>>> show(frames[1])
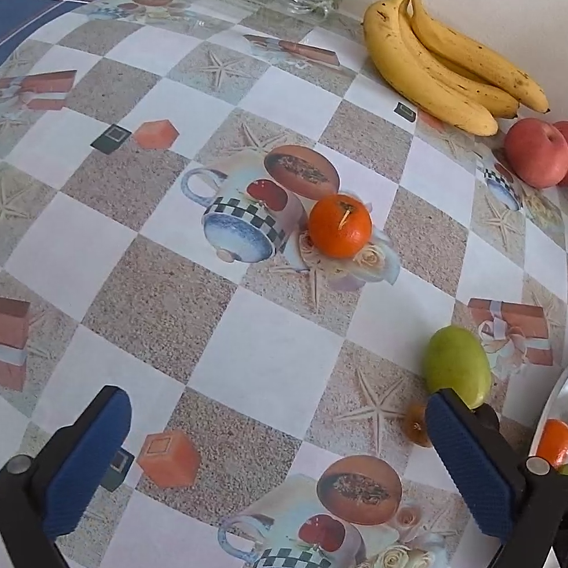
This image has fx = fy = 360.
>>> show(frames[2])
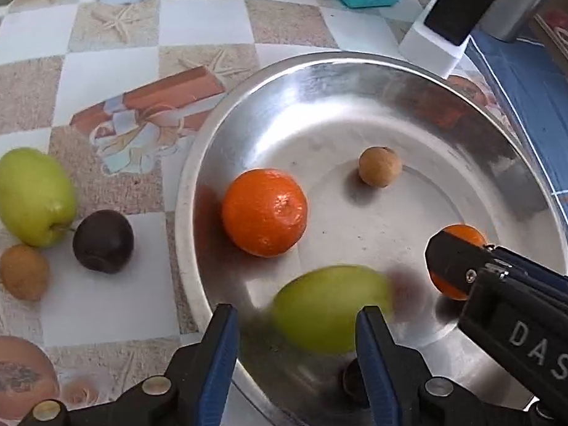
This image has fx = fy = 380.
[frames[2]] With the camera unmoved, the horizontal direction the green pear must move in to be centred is right.
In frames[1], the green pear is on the right.
